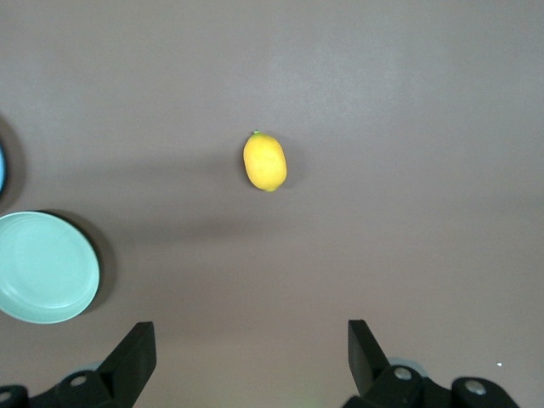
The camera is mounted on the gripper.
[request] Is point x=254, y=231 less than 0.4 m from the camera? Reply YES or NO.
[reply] NO
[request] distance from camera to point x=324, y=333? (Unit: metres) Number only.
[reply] 0.608
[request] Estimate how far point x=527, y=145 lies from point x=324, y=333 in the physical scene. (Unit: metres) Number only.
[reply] 0.469
